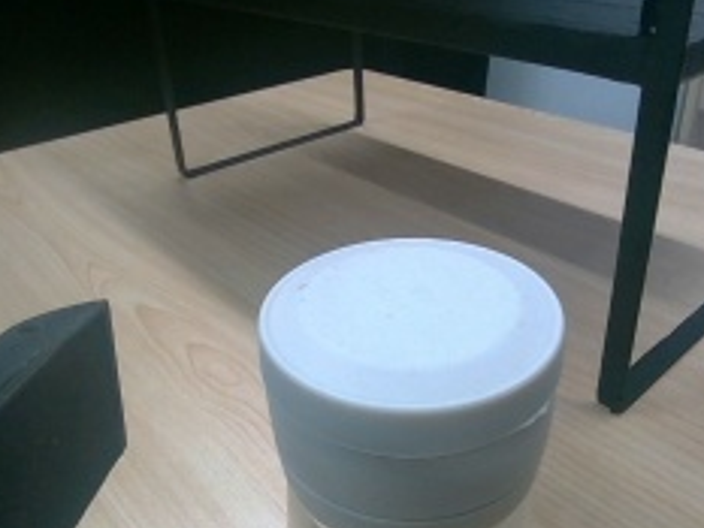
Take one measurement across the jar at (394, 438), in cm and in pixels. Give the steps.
Real size ≈ 5.3 cm
Opposite edges: (276, 438), (545, 438)
Size in the image = 545 - 276 = 269 px
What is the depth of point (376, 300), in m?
0.137
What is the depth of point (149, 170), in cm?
62.1
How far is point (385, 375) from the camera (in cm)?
11.8
